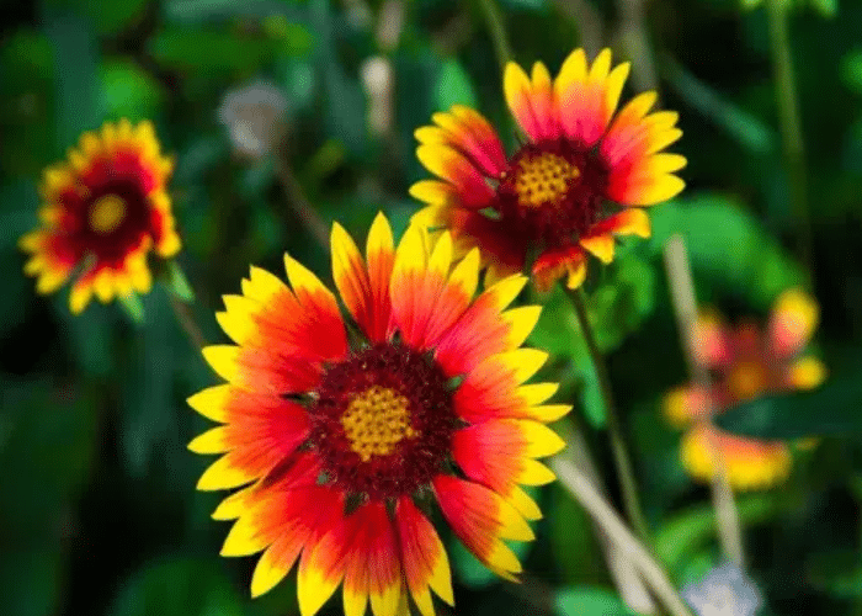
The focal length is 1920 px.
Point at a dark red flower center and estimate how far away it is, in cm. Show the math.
Location: (383, 420)
Edge pixels: (362, 492), (405, 346)
Span in the image = sqrt((405 - 362)^2 + (492 - 346)^2) = 152 px
Actual span: about 2.9 cm
Depth = focal length * actual span / span in the image = 1920 * 2.9 / 152 = 36.6 cm
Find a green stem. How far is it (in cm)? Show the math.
Location: (612, 421)
Edge pixels: (575, 291), (644, 542)
Span in the image = sqrt((644 - 575)^2 + (542 - 291)^2) = 260 px
Actual span: about 5.2 cm
Depth = focal length * actual span / span in the image = 1920 * 5.2 / 260 = 38.4 cm
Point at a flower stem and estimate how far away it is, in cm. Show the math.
Location: (704, 383)
Edge pixels: (670, 238), (737, 566)
Span in the image = sqrt((737 - 670)^2 + (566 - 238)^2) = 335 px
Actual span: about 8.4 cm
Depth = focal length * actual span / span in the image = 1920 * 8.4 / 335 = 48.1 cm
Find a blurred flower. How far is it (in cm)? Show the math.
Location: (551, 170)
Edge pixels: (418, 214), (679, 131)
Span in the image = sqrt((679 - 418)^2 + (214 - 131)^2) = 274 px
Actual span: about 5.2 cm
Depth = focal length * actual span / span in the image = 1920 * 5.2 / 274 = 36.4 cm
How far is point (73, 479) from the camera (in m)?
0.56
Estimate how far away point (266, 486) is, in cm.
35.5
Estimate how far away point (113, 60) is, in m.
0.62
